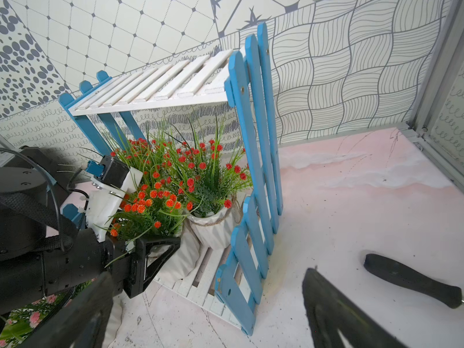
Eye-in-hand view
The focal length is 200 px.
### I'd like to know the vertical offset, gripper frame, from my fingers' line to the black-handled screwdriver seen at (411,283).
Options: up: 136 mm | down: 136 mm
down: 136 mm

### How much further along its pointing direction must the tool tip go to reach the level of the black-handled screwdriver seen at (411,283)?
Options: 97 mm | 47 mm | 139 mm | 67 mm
97 mm

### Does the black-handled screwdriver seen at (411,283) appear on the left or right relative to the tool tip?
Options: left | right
right

